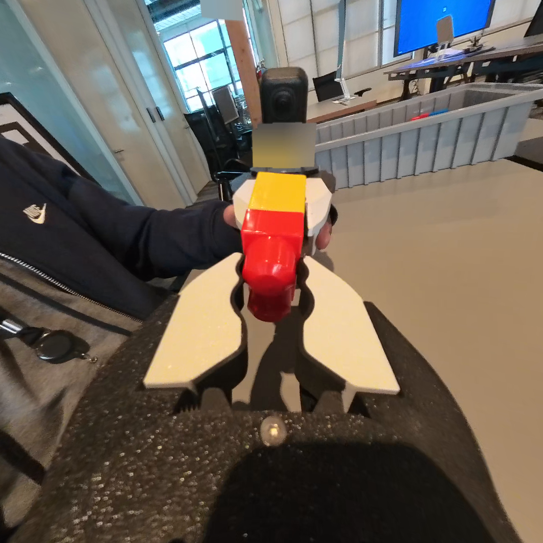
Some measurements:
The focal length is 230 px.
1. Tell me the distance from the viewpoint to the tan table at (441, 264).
It's 26.6 centimeters away.
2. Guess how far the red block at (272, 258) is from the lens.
Estimated at 11.2 centimeters.
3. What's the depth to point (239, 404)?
I'd say 20.0 centimeters.
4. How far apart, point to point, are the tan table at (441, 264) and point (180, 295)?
Somewhere around 29.2 centimeters.
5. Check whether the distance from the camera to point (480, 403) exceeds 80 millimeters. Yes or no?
yes
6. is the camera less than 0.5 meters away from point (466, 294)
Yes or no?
yes
